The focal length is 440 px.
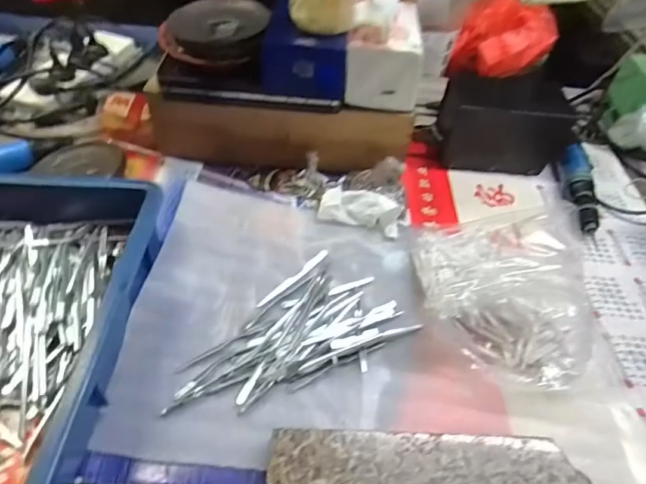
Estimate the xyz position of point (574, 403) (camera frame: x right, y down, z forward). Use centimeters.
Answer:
(22.7, 14.6, 39.1)

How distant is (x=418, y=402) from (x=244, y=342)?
171mm

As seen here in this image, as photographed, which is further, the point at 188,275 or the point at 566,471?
the point at 188,275

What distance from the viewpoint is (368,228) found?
21.70 inches

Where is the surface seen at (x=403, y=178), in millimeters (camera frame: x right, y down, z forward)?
(114, -90, 624)

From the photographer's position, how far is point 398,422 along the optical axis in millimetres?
386

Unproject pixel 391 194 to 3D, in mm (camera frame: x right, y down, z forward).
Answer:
(88, -62, 570)

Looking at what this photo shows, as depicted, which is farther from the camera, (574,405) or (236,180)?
(236,180)

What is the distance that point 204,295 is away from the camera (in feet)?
1.517

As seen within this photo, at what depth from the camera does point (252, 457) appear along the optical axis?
1.165ft

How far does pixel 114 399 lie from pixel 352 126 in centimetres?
40.2

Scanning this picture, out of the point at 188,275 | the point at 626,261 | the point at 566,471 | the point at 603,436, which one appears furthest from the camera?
the point at 626,261

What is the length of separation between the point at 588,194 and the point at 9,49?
0.892 metres

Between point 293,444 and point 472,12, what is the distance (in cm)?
84.8

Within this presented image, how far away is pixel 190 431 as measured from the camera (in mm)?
367

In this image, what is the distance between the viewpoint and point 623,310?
495 mm

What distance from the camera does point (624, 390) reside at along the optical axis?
416 mm

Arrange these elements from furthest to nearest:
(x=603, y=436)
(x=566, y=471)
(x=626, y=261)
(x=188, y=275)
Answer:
(x=626, y=261), (x=188, y=275), (x=603, y=436), (x=566, y=471)

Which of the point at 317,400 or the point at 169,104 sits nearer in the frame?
the point at 317,400

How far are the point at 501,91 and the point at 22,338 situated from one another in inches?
25.68

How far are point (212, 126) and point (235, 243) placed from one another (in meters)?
0.172

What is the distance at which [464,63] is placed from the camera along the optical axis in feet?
2.903

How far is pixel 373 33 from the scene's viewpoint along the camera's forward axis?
0.503 m
